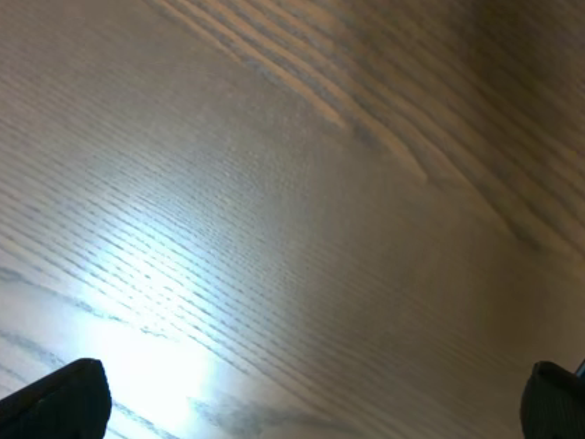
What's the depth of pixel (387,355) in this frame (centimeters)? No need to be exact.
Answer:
32
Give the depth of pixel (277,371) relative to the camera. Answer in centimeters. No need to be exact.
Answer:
32
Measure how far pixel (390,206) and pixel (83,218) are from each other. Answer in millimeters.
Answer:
200
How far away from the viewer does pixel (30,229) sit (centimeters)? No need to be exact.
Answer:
30
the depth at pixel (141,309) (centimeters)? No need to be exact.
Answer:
31
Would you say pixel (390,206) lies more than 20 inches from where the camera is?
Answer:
no
